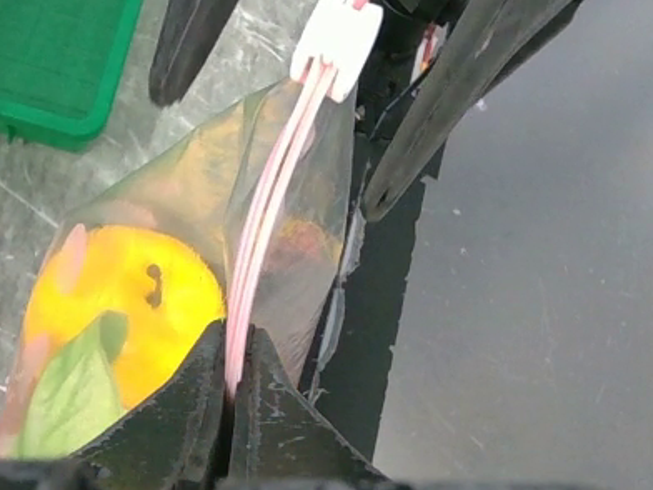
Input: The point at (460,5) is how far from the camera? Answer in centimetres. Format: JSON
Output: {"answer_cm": 51.1}
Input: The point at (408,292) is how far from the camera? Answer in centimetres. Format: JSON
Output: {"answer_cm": 55.9}
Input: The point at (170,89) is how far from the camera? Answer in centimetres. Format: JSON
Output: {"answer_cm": 14.3}
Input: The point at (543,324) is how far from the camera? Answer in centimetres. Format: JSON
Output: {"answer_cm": 59.1}
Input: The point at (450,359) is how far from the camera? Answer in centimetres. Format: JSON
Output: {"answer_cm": 55.5}
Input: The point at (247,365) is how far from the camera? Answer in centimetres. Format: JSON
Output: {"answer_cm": 11.6}
